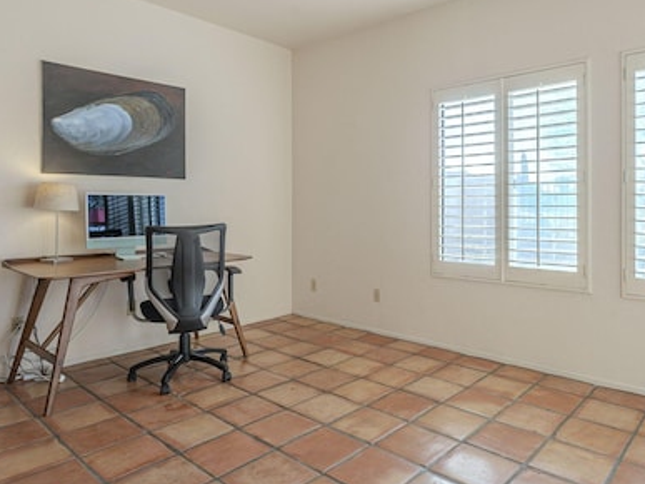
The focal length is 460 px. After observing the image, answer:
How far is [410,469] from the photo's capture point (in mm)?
2091

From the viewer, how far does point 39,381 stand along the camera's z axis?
337 cm

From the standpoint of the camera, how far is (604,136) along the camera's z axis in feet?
8.67

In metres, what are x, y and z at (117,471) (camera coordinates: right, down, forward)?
(-0.86, 0.98, 2.23)

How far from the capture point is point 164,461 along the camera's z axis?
7.50 ft

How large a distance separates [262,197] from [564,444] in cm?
332

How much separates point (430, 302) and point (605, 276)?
1.37 meters

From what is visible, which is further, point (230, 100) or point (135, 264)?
point (230, 100)

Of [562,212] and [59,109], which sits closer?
[562,212]

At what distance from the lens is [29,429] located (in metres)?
2.67

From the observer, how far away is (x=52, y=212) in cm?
345

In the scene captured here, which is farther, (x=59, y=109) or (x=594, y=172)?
(x=59, y=109)

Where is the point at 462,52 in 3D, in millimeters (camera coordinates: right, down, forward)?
(1079, -1454, 3338)

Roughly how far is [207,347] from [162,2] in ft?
8.95

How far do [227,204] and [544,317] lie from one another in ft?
9.34

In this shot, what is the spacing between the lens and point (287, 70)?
4733mm

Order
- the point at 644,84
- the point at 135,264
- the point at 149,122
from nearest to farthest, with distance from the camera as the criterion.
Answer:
the point at 644,84
the point at 135,264
the point at 149,122

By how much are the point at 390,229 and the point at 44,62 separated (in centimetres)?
279

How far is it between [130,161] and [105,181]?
229 millimetres

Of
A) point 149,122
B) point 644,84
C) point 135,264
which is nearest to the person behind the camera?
point 644,84

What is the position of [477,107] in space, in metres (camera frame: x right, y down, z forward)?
(1.17, -1.01, 3.28)

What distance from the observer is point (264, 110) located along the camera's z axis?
4579mm

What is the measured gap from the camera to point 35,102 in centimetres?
333
